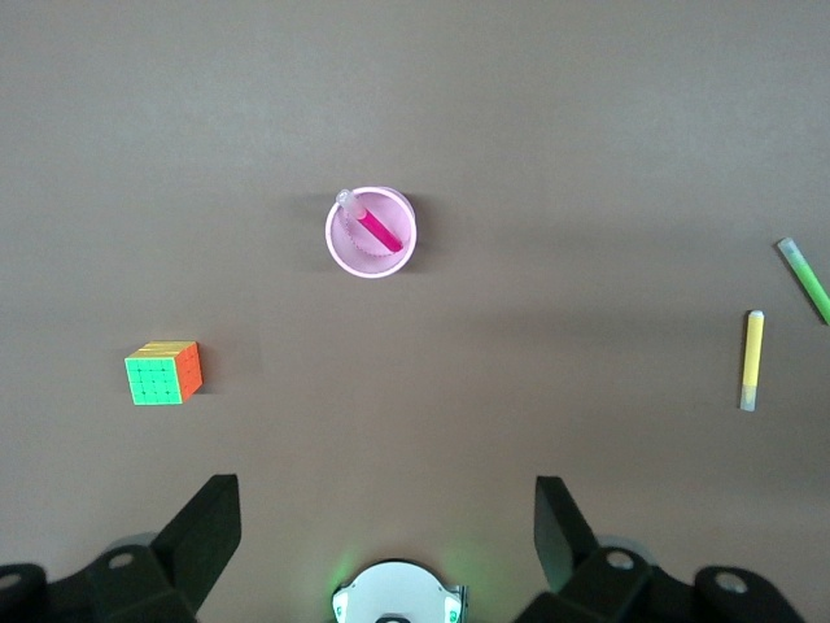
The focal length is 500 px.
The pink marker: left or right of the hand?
left
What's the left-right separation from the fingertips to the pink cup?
left: 0.062 m
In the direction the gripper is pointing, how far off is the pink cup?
0.422 m
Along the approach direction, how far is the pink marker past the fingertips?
0.332 m
